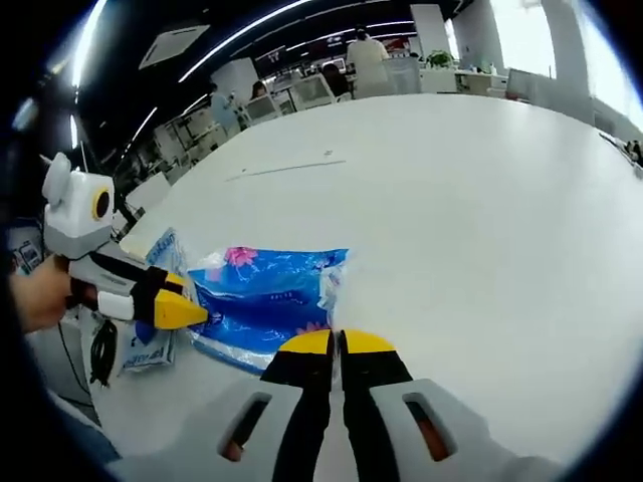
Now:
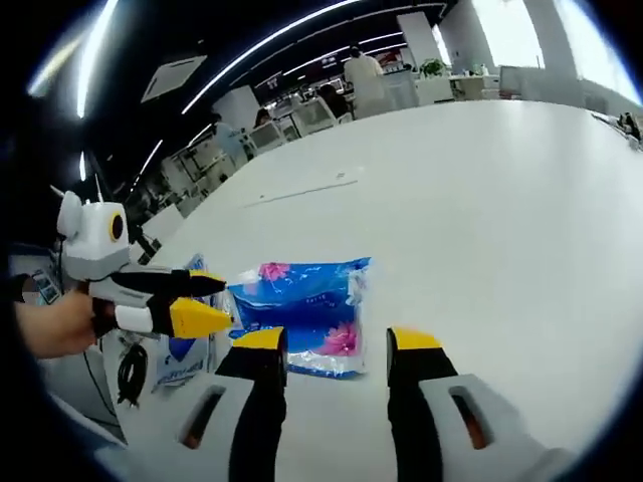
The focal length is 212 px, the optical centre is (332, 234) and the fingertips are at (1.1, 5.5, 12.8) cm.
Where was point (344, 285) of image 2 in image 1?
[315, 285]
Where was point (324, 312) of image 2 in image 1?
[291, 310]
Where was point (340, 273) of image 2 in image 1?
[311, 266]
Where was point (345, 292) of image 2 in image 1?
[316, 293]
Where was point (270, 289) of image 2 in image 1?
[235, 276]
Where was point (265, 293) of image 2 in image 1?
[229, 281]
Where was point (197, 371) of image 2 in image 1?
[159, 358]
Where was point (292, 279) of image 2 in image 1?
[259, 267]
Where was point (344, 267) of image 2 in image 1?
[317, 258]
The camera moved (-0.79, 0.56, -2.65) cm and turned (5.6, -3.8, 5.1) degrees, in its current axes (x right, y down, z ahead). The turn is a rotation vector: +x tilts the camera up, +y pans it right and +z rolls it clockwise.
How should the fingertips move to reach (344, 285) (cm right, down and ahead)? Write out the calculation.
Match in image 1: (315, 285)
Lens distortion: small
With the camera's turn undone = (315, 285) rotated by (-5.6, 3.8, -5.1) degrees = (334, 308)
Parallax in y = 308 - 285 = 23 px
Pixels from centre = 308 - 234 = 74 px
Depth = (focal length * move down - pixels from centre * move ahead) / parallax = (212 * 0.56 - 74 * (-2.65)) / 23 = (118.72 - (-196.1)) / 23 = 314.82 / 23 = 13.7 cm
Right of the camera = (x - centre x) * depth / focal length = (344 - 332) * 13.7 / 212 = 0.8 cm
Down from the camera = (y - centre y) * depth / focal length = (285 - 234) * 13.7 / 212 = 3.3 cm
From the fingertips = (right, down, depth) - fingertips = (0.8, 3.3, 13.7) - (1.1, 5.5, 12.8) = (-0.3, -2.2, 0.9) cm
Between the fingers? no
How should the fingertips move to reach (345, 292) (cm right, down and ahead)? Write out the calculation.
Match in image 1: (316, 293)
Lens distortion: small
With the camera's turn undone = (316, 293) rotated by (-5.6, 3.8, -5.1) degrees = (336, 316)
Parallax in y = 316 - 292 = 24 px
Pixels from centre = 316 - 234 = 82 px
Depth = (focal length * move down - pixels from centre * move ahead) / parallax = (212 * 0.56 - 82 * (-2.65)) / 24 = (118.72 - (-217.3)) / 24 = 336.02 / 24 = 14.0 cm
Right of the camera: about 0.9 cm
Down from the camera: about 4.0 cm
From the fingertips = (right, down, depth) - fingertips = (0.9, 4.0, 14.0) - (1.1, 5.5, 12.8) = (-0.2, -1.5, 1.2) cm
Between the fingers? maybe
